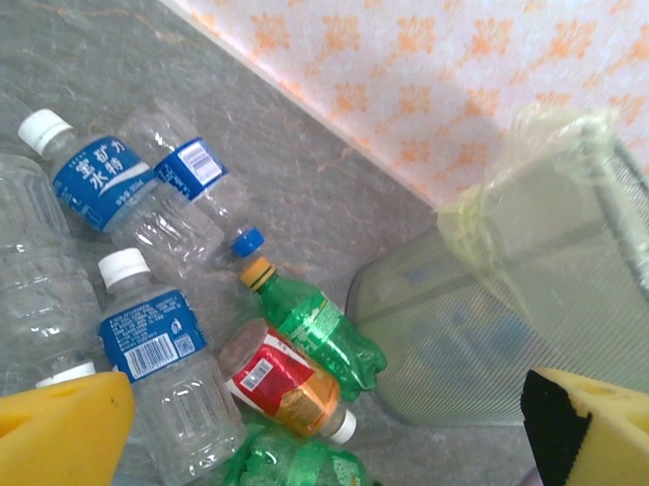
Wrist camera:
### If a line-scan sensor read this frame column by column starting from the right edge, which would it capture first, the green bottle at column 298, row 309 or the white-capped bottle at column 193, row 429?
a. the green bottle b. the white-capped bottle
a

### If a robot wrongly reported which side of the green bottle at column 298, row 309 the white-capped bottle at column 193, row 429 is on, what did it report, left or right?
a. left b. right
b

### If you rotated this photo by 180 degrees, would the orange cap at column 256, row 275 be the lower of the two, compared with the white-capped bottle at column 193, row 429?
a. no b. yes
b

